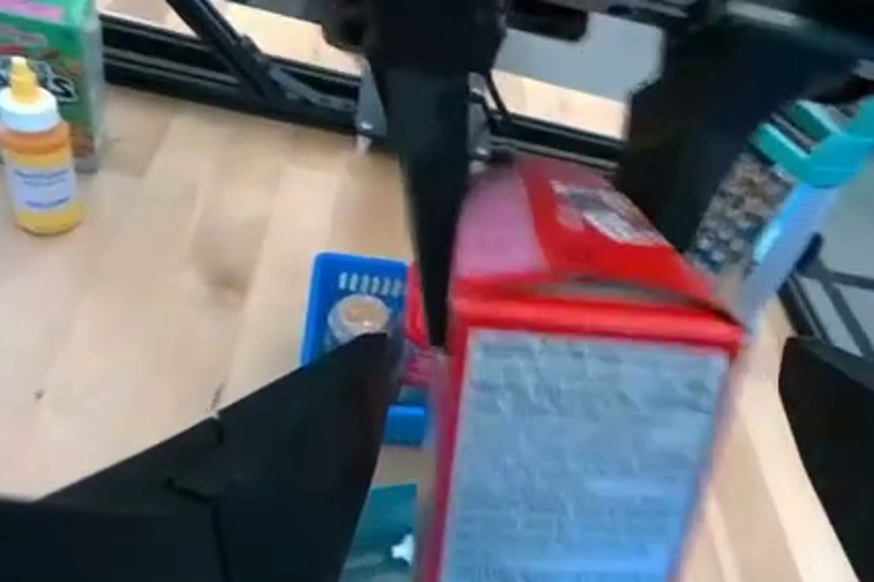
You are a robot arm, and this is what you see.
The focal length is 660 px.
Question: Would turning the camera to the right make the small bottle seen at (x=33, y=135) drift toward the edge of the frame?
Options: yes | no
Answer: yes

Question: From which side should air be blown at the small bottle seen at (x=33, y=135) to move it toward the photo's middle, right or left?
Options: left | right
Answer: left

